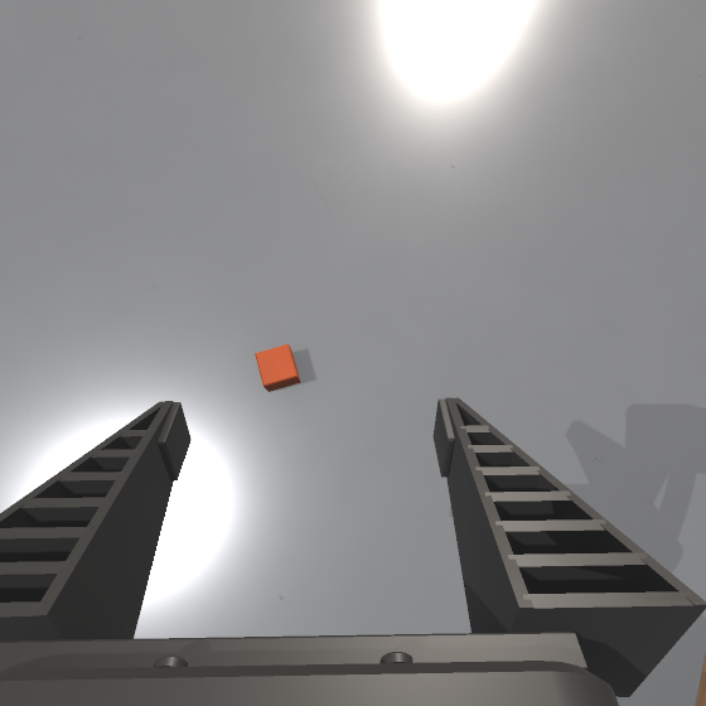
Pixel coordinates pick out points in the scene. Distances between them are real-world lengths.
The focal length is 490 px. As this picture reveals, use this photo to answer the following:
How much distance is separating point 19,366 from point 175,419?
35.1 cm

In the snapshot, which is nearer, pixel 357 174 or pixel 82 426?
pixel 82 426

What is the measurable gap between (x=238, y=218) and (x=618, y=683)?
409 millimetres

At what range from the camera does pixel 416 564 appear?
361mm

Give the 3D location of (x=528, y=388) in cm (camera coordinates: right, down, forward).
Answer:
(14.0, 2.9, 39.3)

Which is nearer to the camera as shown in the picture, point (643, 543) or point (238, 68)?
point (643, 543)

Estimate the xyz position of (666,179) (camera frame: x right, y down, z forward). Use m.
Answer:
(0.279, -0.155, 0.439)

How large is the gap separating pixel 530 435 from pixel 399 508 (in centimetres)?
11.7

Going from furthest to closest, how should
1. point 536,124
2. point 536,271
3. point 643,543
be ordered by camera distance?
1. point 536,124
2. point 536,271
3. point 643,543

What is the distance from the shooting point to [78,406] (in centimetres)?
38.9

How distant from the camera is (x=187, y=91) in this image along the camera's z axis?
461 mm

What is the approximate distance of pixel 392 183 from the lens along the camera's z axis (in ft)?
1.44

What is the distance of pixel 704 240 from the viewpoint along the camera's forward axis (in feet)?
1.39

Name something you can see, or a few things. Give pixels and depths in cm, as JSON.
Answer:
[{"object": "block", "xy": [277, 367], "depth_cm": 36.9}]

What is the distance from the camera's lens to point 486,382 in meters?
0.39

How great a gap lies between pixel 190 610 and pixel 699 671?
36.0 centimetres

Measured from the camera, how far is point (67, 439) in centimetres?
38.2

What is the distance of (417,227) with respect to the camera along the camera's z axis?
42.7 cm
